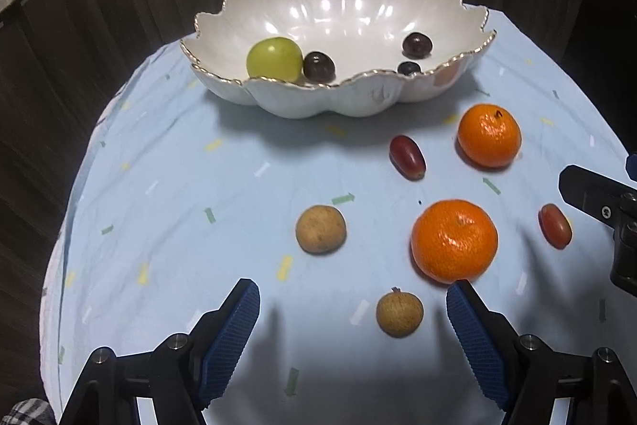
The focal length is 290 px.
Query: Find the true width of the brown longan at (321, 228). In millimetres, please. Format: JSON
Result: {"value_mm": 28}
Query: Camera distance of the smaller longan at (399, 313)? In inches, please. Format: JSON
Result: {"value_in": 5.1}
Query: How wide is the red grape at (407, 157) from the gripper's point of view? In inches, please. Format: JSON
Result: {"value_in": 0.8}
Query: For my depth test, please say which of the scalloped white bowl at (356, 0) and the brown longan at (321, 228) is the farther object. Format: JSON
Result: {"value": "scalloped white bowl"}
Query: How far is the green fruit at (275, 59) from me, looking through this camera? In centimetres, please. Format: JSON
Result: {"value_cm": 20.6}
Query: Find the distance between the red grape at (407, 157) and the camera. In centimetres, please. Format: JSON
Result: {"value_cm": 18.7}
